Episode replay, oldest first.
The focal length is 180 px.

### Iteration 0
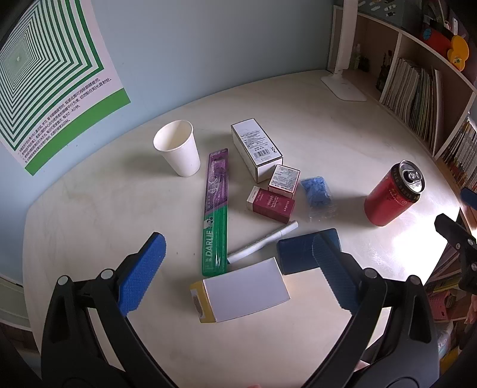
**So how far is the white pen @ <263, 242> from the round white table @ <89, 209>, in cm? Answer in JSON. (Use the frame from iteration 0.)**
{"answer_cm": 36.8}

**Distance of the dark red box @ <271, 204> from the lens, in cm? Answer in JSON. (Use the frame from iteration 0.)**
{"answer_cm": 24.7}


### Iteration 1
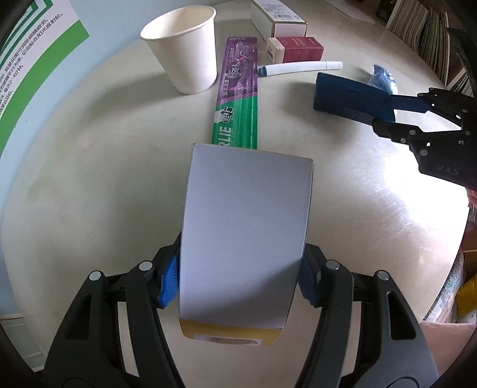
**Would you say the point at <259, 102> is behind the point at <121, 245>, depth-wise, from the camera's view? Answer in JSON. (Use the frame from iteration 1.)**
{"answer": true}

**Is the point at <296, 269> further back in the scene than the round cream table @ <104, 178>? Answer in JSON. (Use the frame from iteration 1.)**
{"answer": false}

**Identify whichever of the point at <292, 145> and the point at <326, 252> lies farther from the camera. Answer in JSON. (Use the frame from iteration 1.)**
{"answer": "point at <292, 145>"}

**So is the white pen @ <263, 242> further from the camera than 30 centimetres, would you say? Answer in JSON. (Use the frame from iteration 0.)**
{"answer": false}

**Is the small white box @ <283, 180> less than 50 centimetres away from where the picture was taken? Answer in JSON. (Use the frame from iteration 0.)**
{"answer": true}

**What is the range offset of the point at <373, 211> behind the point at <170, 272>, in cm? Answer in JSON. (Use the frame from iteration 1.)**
{"answer_cm": 5.7}

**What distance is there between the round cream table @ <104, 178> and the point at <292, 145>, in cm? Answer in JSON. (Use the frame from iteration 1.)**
{"answer_cm": 18.7}

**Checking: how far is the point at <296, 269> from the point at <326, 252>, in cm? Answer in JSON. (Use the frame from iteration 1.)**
{"answer_cm": 6.1}

